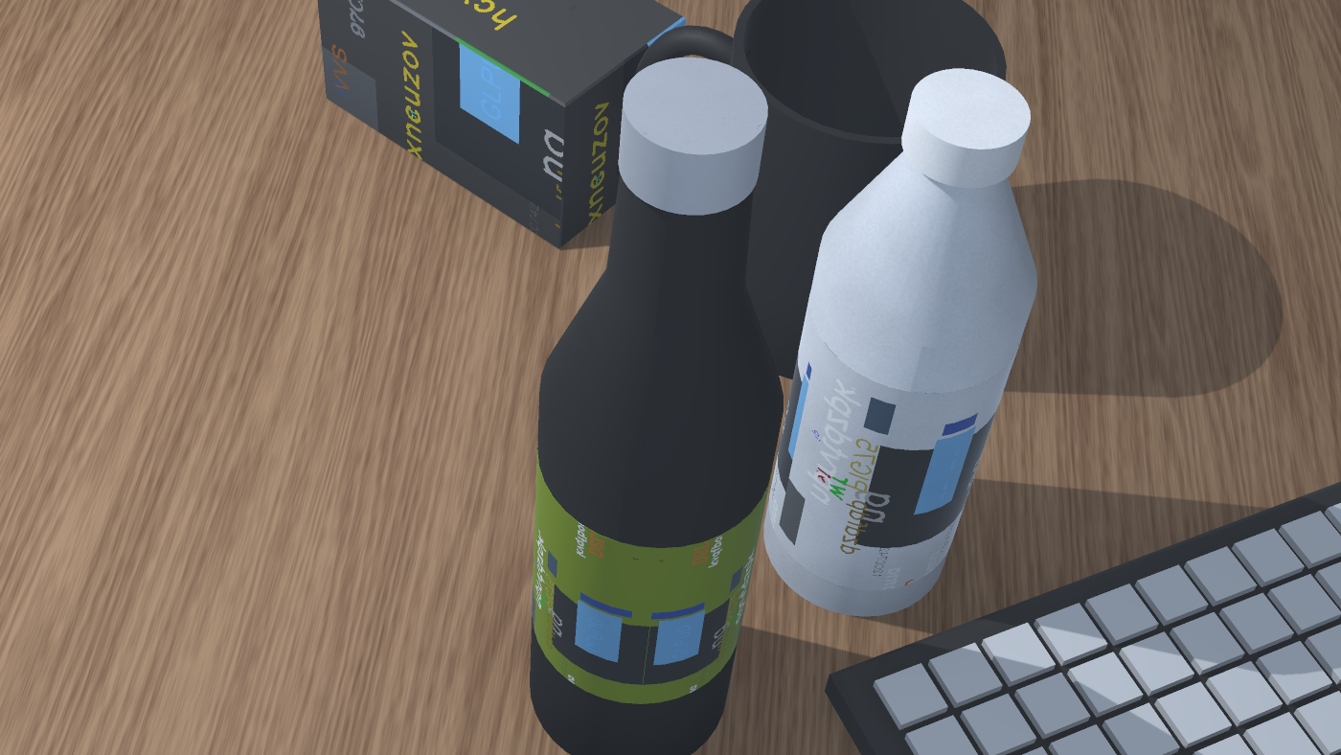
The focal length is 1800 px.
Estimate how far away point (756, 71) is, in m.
0.61
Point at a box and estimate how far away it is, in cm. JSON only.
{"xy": [498, 93], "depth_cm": 62.7}
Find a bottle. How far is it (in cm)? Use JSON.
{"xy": [904, 354], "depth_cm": 47.3}
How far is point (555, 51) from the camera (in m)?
0.62
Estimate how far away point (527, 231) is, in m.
0.67
